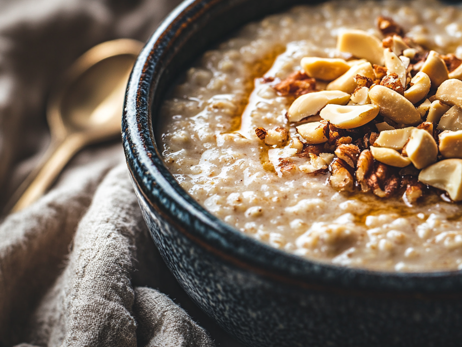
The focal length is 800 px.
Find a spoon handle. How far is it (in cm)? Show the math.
Location: (47, 170)
Opposite edges: (10, 212), (79, 134)
Apparent size = √((79 − 10)² + (212 − 134)²) = 104 px
True size ≈ 3.7 cm
Distance from the camera = focal length × true size / apparent size = 800 × 3.7 / 104 = 28.5 cm
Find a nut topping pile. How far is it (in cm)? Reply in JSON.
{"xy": [409, 119], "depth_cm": 20.9}
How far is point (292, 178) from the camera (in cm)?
20.5
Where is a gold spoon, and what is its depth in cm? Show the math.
Location: (82, 111)
Opposite edges: (11, 212), (128, 39)
Apparent size = √((128 − 11)² + (212 − 39)²) = 209 px
True size ≈ 7.8 cm
Distance from the camera = focal length × true size / apparent size = 800 × 7.8 / 209 = 29.9 cm
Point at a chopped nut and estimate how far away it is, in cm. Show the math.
Location: (314, 103)
Opposite edges: (287, 112), (346, 93)
Apparent size = √((346 − 287)² + (112 − 93)²) = 62 px
True size ≈ 1.7 cm
Distance from the camera = focal length × true size / apparent size = 800 × 1.7 / 62 = 21.9 cm
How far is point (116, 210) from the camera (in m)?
0.230
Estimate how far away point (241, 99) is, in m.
0.229
